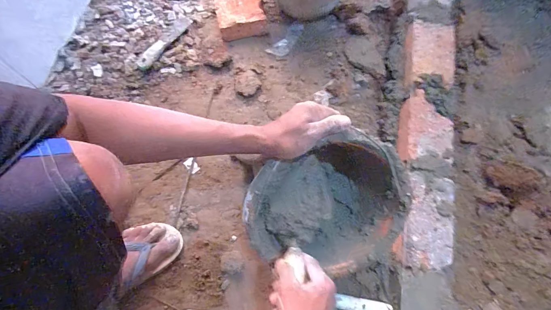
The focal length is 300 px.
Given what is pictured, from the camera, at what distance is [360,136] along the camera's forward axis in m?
0.43

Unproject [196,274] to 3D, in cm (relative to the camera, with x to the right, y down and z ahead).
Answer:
(-15.7, 23.7, 59.7)

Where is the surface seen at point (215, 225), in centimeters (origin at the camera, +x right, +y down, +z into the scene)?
(-12.7, 14.8, 63.2)

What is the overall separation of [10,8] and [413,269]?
971 mm

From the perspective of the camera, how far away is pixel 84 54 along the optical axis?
0.77 m

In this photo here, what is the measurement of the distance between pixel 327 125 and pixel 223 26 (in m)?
0.48

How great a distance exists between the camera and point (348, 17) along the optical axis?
0.79 m

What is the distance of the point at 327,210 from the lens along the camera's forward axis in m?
0.45

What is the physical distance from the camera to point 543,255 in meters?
0.60

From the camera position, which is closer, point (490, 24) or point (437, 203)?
point (437, 203)

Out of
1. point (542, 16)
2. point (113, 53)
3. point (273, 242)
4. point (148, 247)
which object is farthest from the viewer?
point (542, 16)

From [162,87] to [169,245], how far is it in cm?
38.5

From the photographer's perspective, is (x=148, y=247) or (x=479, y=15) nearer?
(x=148, y=247)

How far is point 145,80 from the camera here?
2.444 feet

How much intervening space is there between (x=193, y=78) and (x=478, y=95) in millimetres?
722

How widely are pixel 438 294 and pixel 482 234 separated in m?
0.20

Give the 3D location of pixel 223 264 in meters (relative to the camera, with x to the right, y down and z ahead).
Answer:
(-0.104, 0.219, 0.605)

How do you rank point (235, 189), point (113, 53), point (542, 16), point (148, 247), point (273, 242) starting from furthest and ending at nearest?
1. point (542, 16)
2. point (113, 53)
3. point (235, 189)
4. point (148, 247)
5. point (273, 242)

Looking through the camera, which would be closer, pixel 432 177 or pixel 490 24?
pixel 432 177

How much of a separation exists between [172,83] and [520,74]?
911 mm

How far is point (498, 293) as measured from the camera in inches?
23.66

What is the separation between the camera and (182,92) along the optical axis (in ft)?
2.45

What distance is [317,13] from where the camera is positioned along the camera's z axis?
0.80 m
